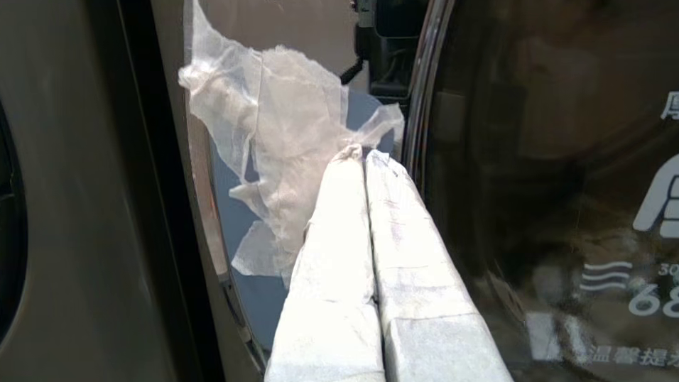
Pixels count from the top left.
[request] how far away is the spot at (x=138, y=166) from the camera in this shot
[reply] Approx. 13.2 inches
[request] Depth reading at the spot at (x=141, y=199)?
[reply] Approx. 13.5 inches
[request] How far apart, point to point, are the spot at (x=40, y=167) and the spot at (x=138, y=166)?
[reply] Approx. 2.5 inches
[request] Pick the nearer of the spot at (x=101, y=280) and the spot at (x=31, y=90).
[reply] The spot at (x=31, y=90)
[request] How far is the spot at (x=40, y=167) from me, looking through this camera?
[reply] Approx. 12.3 inches
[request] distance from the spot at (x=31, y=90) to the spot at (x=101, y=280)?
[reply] Approx. 5.6 inches
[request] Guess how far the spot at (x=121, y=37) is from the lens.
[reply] Approx. 12.0 inches
